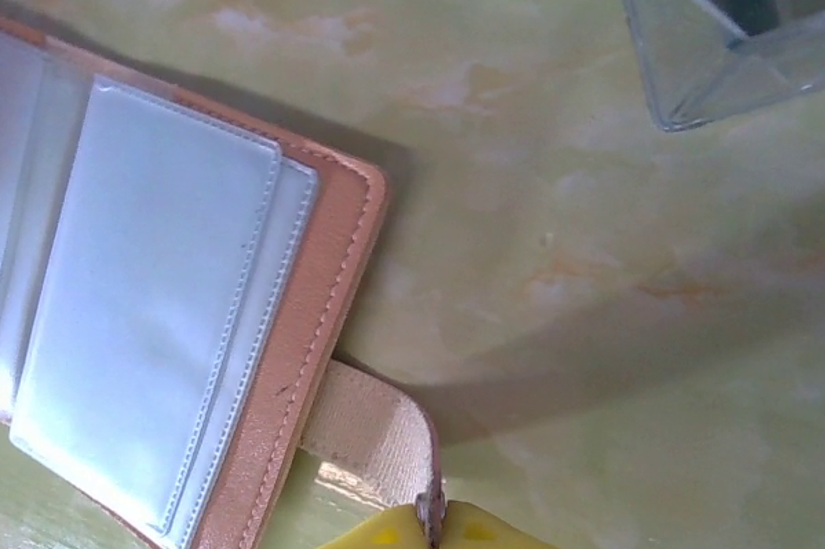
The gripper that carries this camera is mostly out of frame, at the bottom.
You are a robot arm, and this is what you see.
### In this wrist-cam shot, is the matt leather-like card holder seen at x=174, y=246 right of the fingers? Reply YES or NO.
NO

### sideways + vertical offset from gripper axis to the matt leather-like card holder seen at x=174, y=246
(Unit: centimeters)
left 5.7 centimeters and up 3.8 centimeters

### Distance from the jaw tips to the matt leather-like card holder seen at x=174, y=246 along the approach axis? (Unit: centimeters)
~4.7 centimeters

